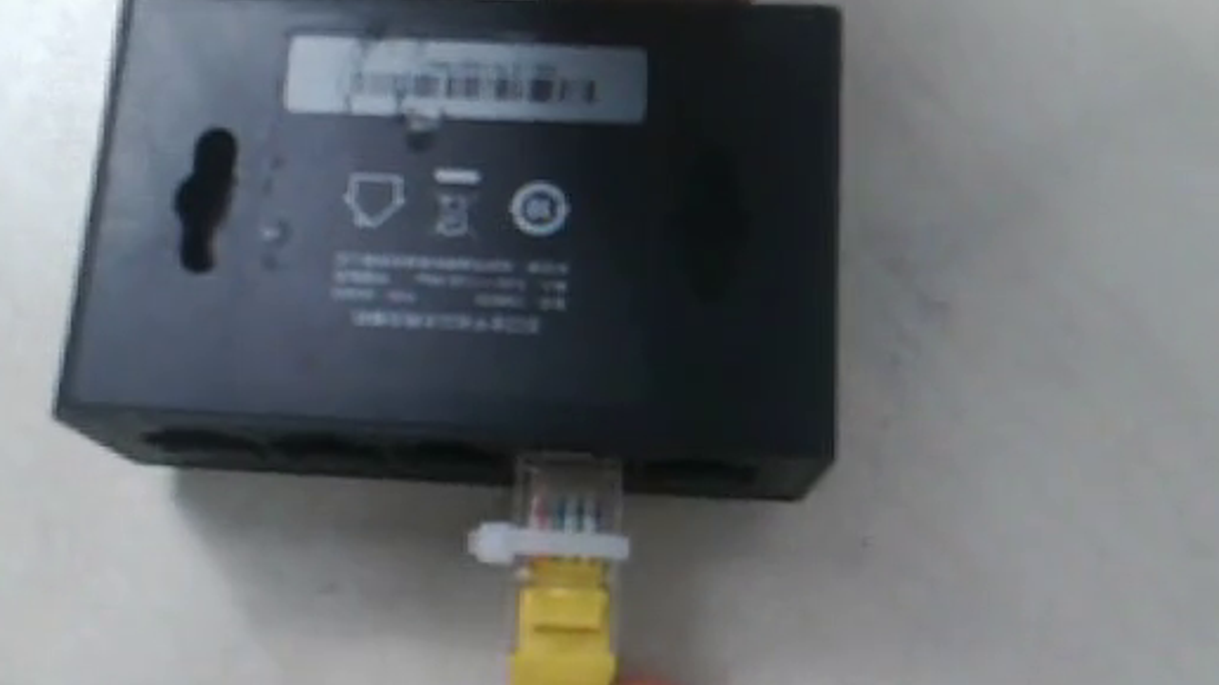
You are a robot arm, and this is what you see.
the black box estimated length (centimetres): 8.1
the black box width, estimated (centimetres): 5.4
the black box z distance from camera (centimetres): 12.6
